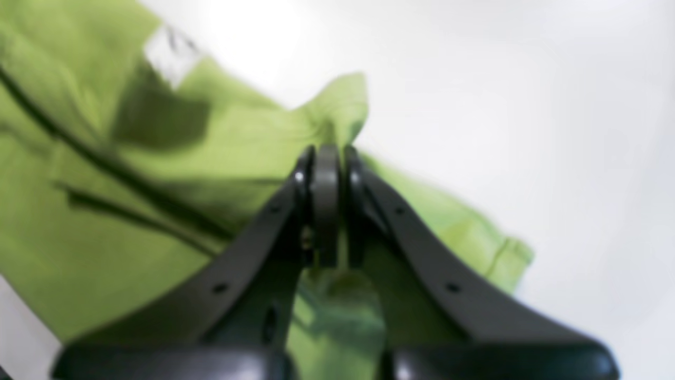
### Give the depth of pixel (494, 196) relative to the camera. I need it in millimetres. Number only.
183

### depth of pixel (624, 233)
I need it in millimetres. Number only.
194

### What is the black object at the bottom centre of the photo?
the robot's gripper

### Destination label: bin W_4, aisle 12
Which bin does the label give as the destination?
W_4

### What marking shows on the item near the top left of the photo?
a small whitish patch

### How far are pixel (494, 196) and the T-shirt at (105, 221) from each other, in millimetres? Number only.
219

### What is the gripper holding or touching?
green fabric

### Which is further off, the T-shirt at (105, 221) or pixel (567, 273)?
pixel (567, 273)

